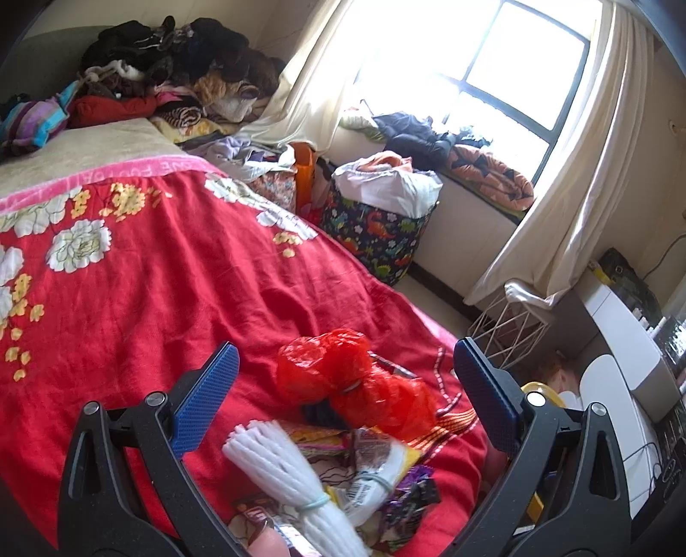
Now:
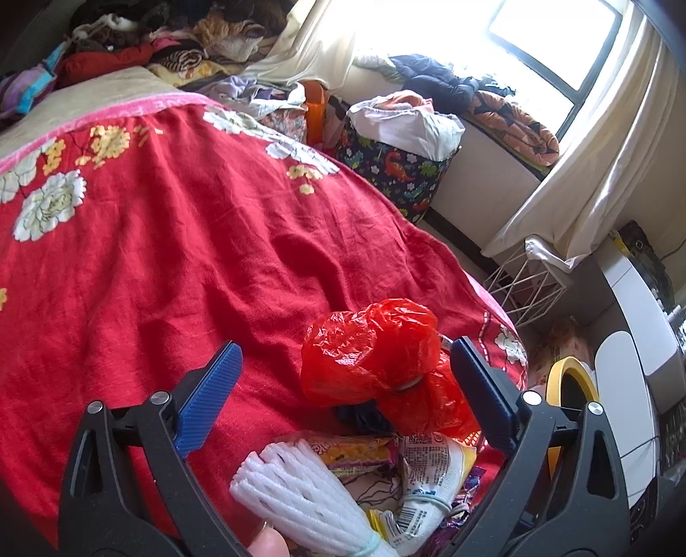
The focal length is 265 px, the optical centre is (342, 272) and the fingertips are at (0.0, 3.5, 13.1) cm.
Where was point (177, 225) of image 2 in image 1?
[190, 276]
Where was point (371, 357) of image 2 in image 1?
[322, 365]
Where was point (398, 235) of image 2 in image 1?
[363, 288]
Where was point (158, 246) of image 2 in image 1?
[176, 291]
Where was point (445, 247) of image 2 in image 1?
[400, 296]
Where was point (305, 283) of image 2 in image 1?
[284, 324]
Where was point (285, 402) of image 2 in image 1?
[266, 403]
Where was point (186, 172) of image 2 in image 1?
[193, 234]
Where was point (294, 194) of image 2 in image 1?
[278, 256]
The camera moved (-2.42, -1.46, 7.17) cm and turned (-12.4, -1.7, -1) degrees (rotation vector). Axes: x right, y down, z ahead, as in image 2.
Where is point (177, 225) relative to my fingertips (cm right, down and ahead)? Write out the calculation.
In image 1: (190, 276)
Lens distortion: too large to triangulate
Depth by eye ≈ 17.0 cm
Right of the camera ≈ -12.5 cm
Down from the camera ≈ -3.6 cm
Offset = (right, down, depth) - fingertips = (-12.5, -3.6, 17.0) - (0.0, 3.5, 13.1) = (-12.5, -7.1, 3.9) cm
Between the fingers? no
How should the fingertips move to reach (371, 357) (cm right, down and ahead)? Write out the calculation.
In image 1: (322, 365)
Lens distortion: small
With the camera's turn undone = (322, 365) rotated by (12.4, 1.7, 1) degrees = (330, 304)
Disparity in y = 304 - 357 = -53 px
Pixels from centre = 304 - 272 = 32 px
Depth = (focal length · move down - pixels from centre · move ahead) / disparity = (265 · (-1.46) - 32 · 7.17) / (-53) = (-386.9 - 229.44) / (-53) = -616.34 / (-53) = 11.6 cm
Right of the camera ≈ 1.3 cm
Down from the camera ≈ 3.9 cm
Offset = (right, down, depth) - fingertips = (1.3, 3.9, 11.6) - (0.0, 3.5, 13.1) = (1.3, 0.4, -1.5) cm
Between the fingers? yes
